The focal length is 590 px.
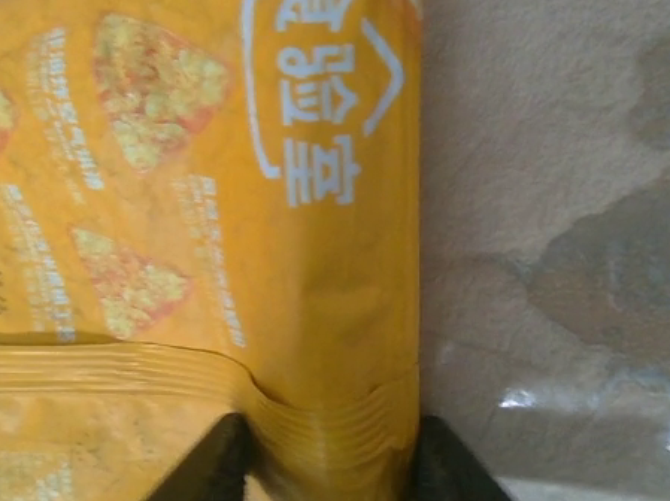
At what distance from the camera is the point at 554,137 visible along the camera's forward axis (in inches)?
2.87

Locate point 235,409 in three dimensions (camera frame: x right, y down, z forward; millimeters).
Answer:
(-15, 24, 87)

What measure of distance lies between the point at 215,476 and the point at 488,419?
43 millimetres

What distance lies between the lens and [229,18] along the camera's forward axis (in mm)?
64

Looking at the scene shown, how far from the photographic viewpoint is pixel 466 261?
83 mm

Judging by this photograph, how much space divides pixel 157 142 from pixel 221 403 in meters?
0.04

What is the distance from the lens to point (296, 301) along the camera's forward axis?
71 millimetres

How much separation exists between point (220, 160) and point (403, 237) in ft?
0.08

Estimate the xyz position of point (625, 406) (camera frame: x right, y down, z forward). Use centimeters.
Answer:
(4.0, 2.2, 8.2)

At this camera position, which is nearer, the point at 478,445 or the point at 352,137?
the point at 352,137

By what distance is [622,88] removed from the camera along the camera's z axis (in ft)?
0.22

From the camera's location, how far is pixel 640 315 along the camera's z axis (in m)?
0.08

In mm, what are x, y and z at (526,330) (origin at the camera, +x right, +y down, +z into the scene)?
(27, 11, 83)

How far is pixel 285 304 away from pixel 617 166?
4.4 centimetres

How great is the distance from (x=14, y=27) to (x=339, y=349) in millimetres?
60

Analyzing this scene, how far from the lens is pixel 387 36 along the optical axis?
0.06 meters

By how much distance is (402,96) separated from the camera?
66mm

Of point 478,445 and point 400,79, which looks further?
point 478,445

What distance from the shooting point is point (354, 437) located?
7.8 cm

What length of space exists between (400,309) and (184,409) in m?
0.04
